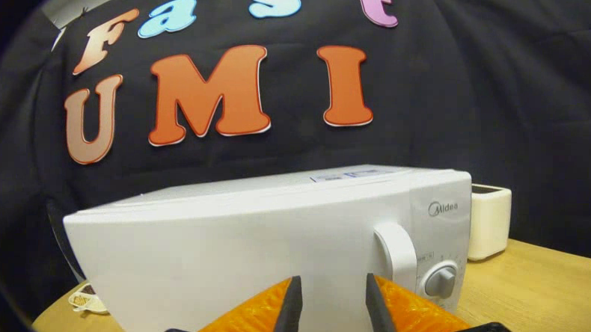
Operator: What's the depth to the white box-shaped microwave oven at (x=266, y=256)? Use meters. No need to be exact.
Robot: 0.15
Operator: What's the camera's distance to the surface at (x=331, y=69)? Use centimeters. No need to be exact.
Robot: 68
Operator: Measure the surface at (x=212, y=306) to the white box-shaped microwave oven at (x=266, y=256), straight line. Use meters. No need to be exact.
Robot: 0.07
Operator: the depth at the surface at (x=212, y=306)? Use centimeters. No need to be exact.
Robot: 15
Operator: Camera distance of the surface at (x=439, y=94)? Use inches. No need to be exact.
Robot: 27
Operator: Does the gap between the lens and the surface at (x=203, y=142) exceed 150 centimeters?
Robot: no
